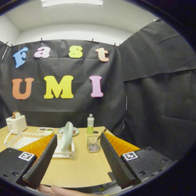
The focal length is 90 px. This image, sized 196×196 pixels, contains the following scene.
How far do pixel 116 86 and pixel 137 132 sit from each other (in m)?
0.713

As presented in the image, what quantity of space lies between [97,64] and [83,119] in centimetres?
83.2

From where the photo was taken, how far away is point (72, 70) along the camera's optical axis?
0.996m

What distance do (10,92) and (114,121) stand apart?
141.8cm

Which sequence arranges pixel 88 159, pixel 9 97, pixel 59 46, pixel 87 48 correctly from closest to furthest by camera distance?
1. pixel 88 159
2. pixel 9 97
3. pixel 59 46
4. pixel 87 48

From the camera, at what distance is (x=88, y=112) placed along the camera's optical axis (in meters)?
1.037

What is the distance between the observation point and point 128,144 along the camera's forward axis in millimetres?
100

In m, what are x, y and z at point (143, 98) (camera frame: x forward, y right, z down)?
(0.879, 0.517, 0.001)

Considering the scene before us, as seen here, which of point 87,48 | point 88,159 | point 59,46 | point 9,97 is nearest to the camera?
point 88,159

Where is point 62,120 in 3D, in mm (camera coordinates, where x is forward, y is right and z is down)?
(930, -401, 306)

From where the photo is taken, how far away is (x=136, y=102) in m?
0.977

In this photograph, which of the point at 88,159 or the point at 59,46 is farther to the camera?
the point at 59,46

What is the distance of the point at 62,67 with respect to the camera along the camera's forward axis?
0.953 m

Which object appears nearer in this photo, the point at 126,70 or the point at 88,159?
the point at 88,159

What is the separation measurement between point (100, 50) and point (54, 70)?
755 mm

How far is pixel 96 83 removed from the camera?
3.536 feet

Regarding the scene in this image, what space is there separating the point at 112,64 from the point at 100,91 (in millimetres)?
483

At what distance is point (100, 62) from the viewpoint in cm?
112.4

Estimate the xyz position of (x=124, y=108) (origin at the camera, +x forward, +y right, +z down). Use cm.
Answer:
(115.9, 37.3, 16.3)

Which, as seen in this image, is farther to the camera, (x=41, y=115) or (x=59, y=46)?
(x=59, y=46)

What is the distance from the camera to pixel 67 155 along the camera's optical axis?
1.156ft

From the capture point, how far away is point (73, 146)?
0.358 m

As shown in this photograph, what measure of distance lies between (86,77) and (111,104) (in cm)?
50.9
